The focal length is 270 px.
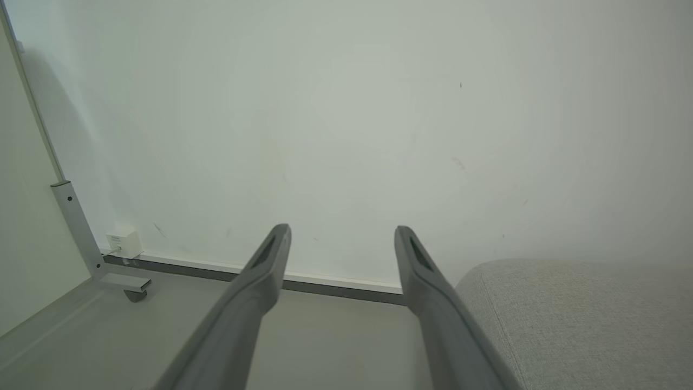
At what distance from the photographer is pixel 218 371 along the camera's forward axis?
0.057m

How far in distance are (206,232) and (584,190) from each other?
957mm

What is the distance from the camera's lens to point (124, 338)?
2.071ft

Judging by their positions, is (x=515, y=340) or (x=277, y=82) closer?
(x=515, y=340)

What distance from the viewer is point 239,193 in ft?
2.306

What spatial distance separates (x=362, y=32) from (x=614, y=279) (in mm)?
567

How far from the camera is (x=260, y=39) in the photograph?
1.811ft

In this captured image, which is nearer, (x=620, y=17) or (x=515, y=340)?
(x=515, y=340)

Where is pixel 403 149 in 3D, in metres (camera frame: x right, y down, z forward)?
(0.128, -0.102, 0.584)

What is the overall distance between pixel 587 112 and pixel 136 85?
1013 millimetres

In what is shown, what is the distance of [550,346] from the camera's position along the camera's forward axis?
26.1 cm

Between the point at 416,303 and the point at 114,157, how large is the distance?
3.137ft

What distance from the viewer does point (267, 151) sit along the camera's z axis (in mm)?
644

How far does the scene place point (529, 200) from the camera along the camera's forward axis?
0.575 m

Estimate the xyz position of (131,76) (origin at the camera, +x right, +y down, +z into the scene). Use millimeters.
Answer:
(-535, -297, 636)

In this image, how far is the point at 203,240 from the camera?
787 mm

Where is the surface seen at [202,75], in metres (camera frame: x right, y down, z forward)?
(-0.333, -0.280, 0.602)

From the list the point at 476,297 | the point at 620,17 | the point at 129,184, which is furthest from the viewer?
the point at 129,184

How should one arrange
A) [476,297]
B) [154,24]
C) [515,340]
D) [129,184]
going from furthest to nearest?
[129,184], [154,24], [476,297], [515,340]

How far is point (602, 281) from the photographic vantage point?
1.074ft

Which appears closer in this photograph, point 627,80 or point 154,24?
point 627,80

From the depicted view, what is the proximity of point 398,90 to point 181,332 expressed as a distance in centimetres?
77.3

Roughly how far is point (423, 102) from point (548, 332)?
1.426ft
